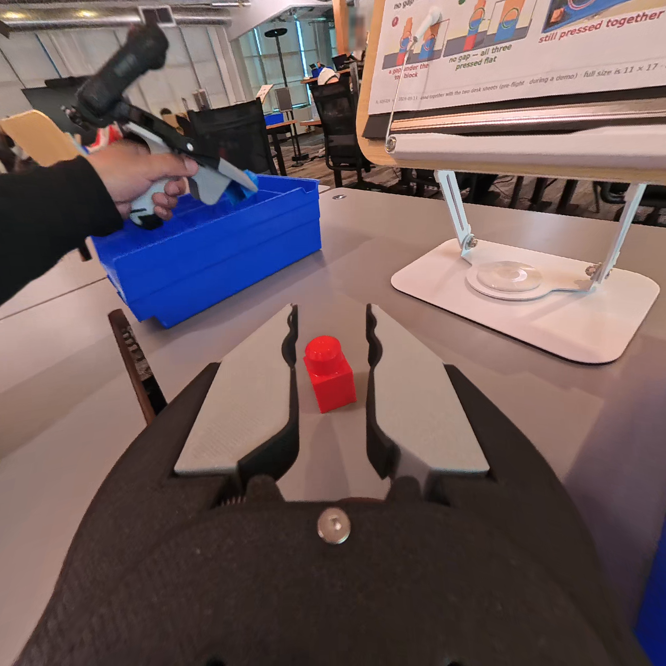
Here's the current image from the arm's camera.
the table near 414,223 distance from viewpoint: 49 cm
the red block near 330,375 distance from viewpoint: 20 cm
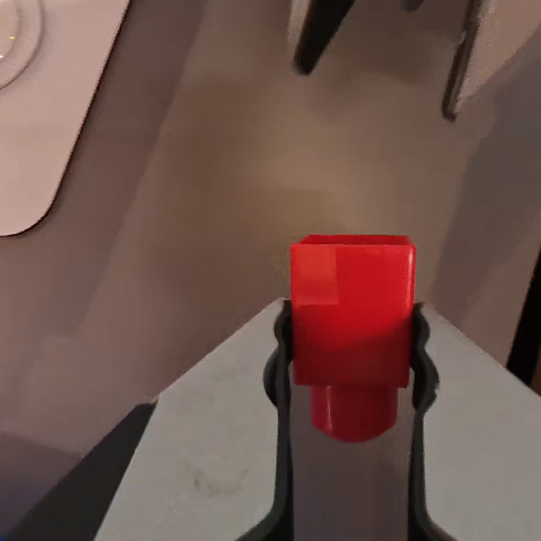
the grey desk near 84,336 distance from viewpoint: 29 cm
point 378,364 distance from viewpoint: 12 cm
